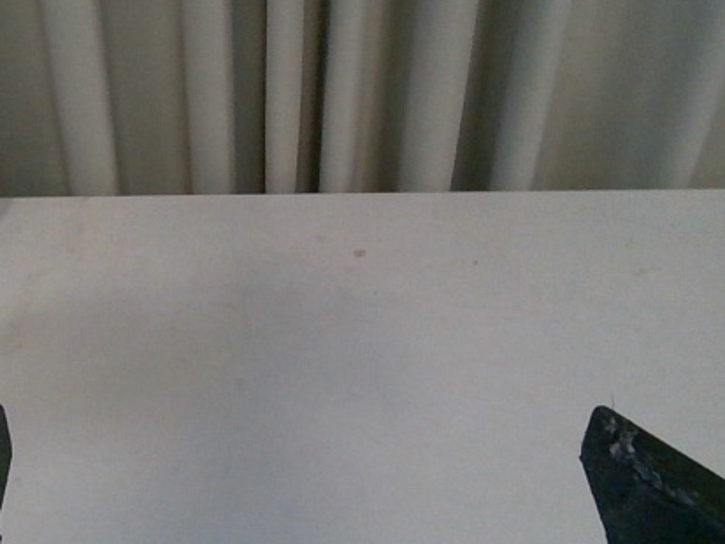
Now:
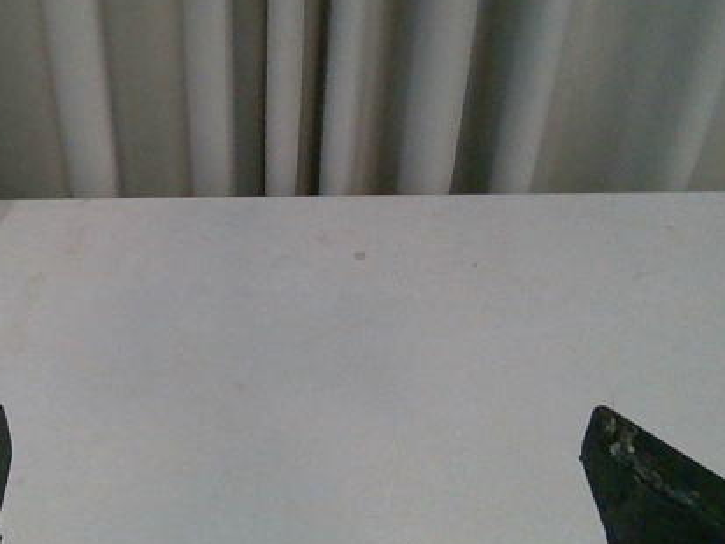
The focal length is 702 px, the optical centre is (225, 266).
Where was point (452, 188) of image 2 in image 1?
[452, 186]
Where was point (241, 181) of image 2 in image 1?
[241, 178]
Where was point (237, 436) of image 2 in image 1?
[236, 434]
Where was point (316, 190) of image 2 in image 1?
[316, 187]
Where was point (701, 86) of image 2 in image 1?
[702, 83]
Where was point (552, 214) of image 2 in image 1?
[552, 212]
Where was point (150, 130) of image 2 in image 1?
[149, 128]
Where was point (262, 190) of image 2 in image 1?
[262, 187]
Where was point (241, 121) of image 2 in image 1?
[241, 119]
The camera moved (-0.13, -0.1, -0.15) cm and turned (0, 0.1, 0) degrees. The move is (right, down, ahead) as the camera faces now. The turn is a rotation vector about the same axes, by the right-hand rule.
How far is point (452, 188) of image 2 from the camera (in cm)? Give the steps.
Same point in image 1: (452, 186)
Lens distortion: small
With the camera's turn undone = (452, 186) rotated by (0, -0.1, 0) degrees = (451, 186)
Parallax in y = 186 - 188 = -2 px, too small to triangulate
Depth by eye ≈ 61.9 cm
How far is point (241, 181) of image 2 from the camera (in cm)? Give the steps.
Same point in image 1: (241, 178)
Lens distortion: small
With the camera's turn undone = (241, 178) rotated by (0, -0.1, 0) degrees = (240, 178)
Parallax in y = 178 - 181 = -3 px, too small to triangulate
Depth by eye ≈ 62.8 cm
